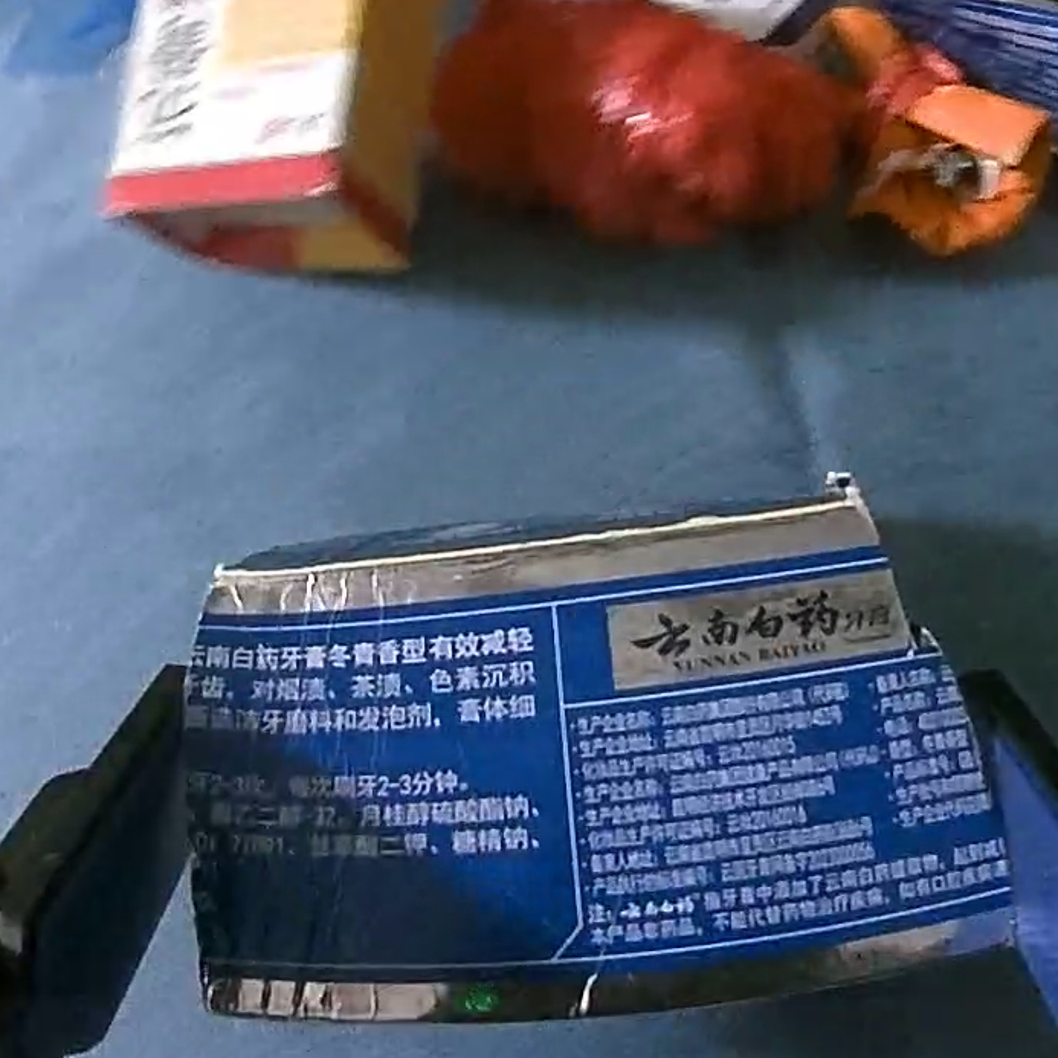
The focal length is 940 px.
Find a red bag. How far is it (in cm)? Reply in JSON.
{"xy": [638, 106], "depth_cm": 15.5}
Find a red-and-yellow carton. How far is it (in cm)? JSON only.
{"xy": [272, 46], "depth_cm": 13.6}
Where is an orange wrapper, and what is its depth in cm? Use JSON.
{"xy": [959, 148], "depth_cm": 18.0}
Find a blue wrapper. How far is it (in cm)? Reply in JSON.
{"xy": [1046, 61], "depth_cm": 17.5}
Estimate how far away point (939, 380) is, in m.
0.173
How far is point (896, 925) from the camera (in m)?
0.081
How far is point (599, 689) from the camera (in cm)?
9.7
